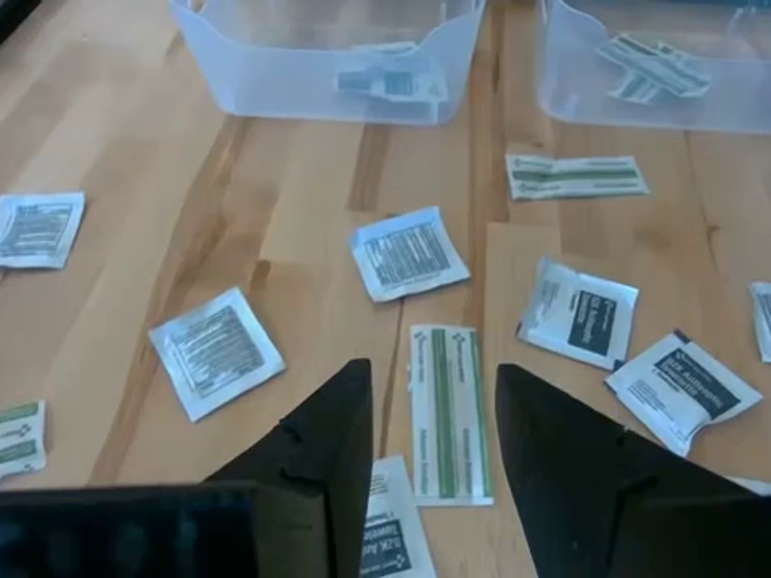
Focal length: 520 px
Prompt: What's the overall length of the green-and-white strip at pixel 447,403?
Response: I'd guess 0.088m.

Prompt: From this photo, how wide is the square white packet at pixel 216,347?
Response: roughly 0.050m

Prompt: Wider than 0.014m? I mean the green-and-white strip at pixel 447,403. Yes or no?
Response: Yes.

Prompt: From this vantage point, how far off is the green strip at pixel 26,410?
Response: Somewhere near 0.250m.

